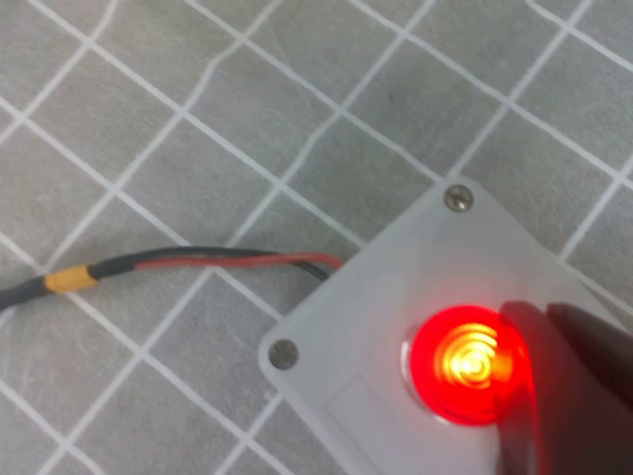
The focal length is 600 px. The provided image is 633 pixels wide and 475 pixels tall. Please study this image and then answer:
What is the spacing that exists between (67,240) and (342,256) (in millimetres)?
104

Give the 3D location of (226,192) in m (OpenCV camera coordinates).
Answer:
(-0.032, -0.020, 0.229)

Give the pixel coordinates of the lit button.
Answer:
(465, 364)

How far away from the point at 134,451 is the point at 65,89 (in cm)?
14.3

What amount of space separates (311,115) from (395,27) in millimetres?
49

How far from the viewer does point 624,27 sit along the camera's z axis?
0.771 ft

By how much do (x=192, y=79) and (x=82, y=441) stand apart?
14.2cm

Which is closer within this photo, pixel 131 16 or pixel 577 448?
pixel 577 448

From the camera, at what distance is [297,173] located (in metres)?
0.228

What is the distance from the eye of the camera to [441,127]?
229 millimetres

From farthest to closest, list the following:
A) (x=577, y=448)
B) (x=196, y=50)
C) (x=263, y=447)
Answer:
(x=196, y=50), (x=263, y=447), (x=577, y=448)

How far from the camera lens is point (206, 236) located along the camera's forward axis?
22.5 centimetres

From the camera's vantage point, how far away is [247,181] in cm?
22.9

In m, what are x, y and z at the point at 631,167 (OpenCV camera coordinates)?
(0.118, -0.028, 0.221)

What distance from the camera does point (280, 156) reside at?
23.0cm

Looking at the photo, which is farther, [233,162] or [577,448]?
[233,162]

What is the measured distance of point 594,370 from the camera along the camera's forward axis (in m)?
0.089

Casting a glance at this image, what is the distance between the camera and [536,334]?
0.331 feet
